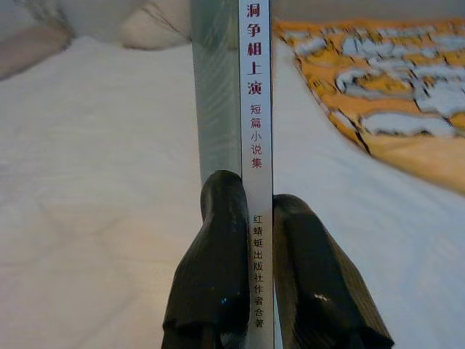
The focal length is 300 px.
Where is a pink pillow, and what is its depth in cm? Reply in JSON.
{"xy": [39, 41], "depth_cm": 93.6}
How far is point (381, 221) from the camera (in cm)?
32.2
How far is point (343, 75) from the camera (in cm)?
68.2
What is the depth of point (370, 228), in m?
0.314
